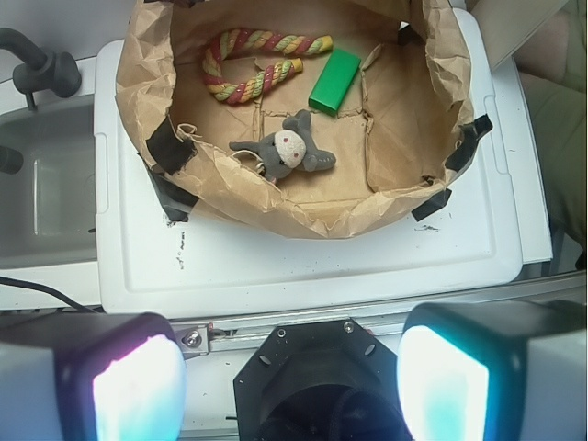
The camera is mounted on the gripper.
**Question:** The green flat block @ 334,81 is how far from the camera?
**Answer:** 28.5 centimetres or so.

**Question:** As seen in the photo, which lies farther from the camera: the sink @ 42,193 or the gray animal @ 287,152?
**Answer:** The sink is the more distant one.

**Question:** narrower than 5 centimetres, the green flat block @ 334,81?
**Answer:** Yes.

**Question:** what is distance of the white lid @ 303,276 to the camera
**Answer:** Looks like 28.2 centimetres.

